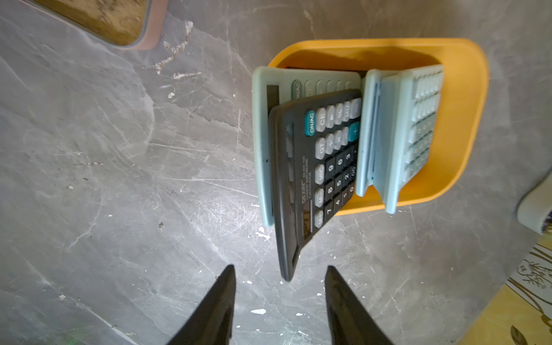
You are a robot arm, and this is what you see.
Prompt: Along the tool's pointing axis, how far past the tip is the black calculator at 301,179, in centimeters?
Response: 6.2 centimeters

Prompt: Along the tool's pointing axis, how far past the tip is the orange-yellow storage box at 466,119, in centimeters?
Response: 15.9 centimeters

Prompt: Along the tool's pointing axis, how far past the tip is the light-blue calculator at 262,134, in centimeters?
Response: 6.4 centimeters

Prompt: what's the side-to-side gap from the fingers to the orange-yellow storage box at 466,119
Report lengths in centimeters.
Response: right: 21.9 centimeters

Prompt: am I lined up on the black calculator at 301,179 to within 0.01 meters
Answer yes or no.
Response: no

